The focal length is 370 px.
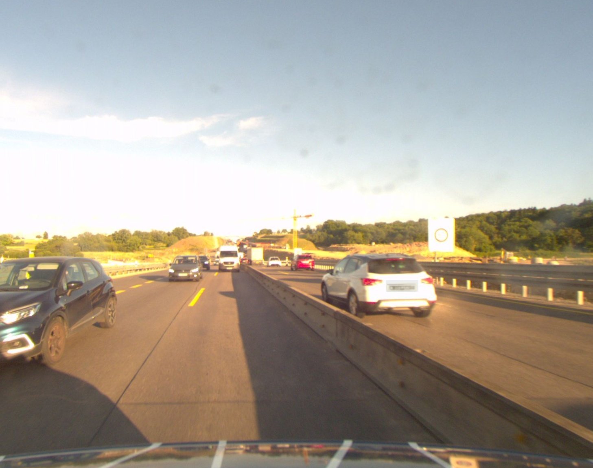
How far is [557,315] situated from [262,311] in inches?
303

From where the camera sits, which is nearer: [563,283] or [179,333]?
[179,333]

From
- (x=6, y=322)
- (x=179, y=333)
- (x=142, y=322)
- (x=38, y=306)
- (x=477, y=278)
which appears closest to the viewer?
(x=6, y=322)

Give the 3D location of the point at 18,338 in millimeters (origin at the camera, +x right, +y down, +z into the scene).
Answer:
(-3529, 1322, 4032)

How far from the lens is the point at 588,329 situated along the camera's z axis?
922cm

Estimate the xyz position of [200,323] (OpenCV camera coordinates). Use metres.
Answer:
(-2.39, 2.18, 8.66)

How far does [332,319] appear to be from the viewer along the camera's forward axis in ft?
20.9

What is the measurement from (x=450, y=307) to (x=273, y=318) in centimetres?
439

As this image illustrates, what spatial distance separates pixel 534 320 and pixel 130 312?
10.5m

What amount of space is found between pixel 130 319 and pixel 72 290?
329cm

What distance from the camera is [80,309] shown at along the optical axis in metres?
5.67

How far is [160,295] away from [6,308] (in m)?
10.2

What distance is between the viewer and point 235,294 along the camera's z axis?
15.7 m

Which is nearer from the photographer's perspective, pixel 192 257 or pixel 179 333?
pixel 179 333

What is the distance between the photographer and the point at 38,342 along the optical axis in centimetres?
423

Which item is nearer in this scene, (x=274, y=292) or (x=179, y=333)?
(x=179, y=333)

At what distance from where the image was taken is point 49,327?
14.7ft

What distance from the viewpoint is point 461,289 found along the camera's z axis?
711 cm

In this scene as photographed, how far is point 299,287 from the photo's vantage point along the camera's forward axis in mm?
19418

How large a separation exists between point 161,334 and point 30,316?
10.2ft

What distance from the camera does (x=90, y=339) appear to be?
262 inches

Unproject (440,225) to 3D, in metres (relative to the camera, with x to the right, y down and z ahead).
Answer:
(6.83, -0.38, 20.27)

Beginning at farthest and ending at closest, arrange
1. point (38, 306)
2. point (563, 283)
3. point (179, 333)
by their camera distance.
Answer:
point (563, 283)
point (179, 333)
point (38, 306)
